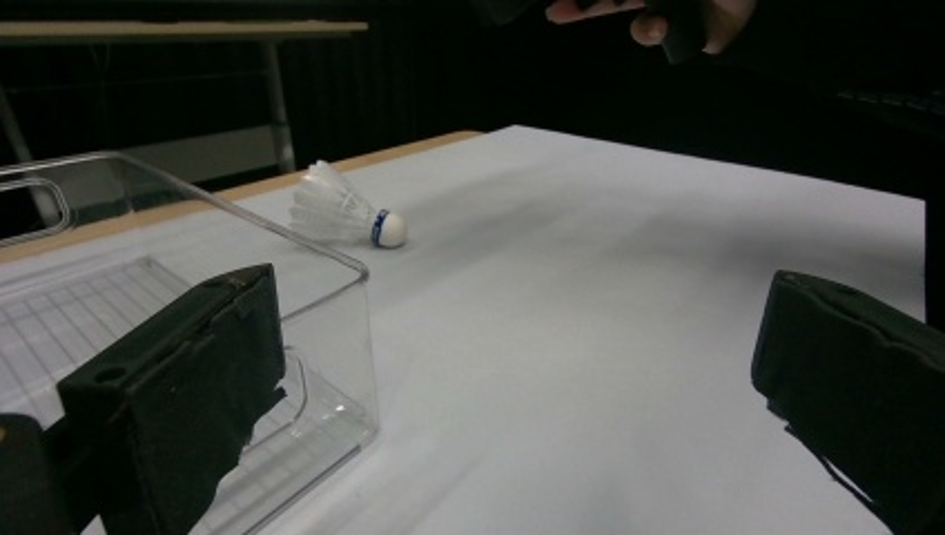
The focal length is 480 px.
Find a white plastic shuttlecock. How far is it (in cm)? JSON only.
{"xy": [335, 217], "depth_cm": 35.3}
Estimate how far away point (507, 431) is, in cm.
20.6
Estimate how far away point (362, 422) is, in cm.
19.1
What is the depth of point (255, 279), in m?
0.085
